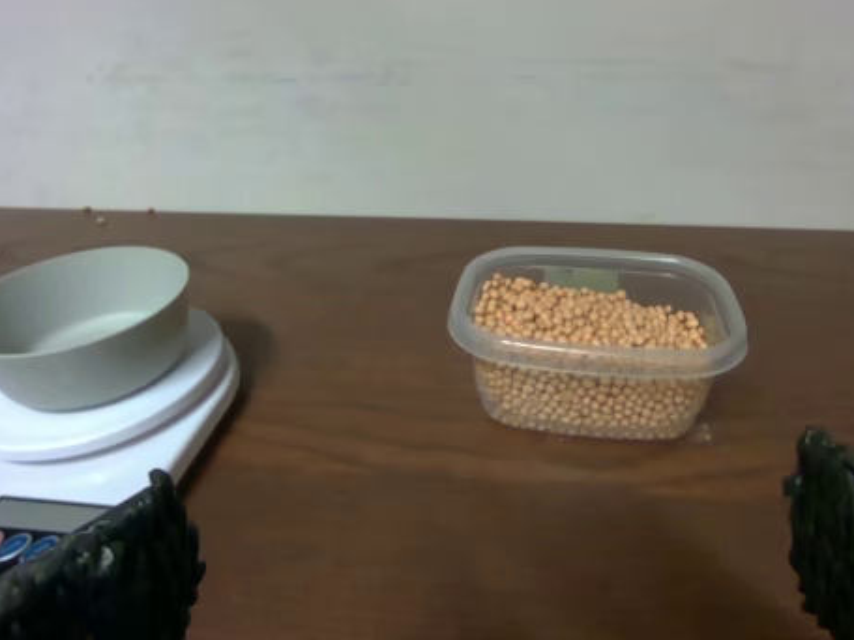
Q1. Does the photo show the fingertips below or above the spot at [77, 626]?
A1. Above

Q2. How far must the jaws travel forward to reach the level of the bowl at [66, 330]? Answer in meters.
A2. 0.264 m

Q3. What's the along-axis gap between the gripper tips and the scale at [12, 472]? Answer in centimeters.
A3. 16.8 cm

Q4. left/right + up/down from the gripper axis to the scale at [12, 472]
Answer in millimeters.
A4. Left by 233 mm, down by 135 mm

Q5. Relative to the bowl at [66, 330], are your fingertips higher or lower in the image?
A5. Lower

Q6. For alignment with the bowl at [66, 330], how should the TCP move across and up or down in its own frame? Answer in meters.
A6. Left by 0.256 m, down by 0.104 m

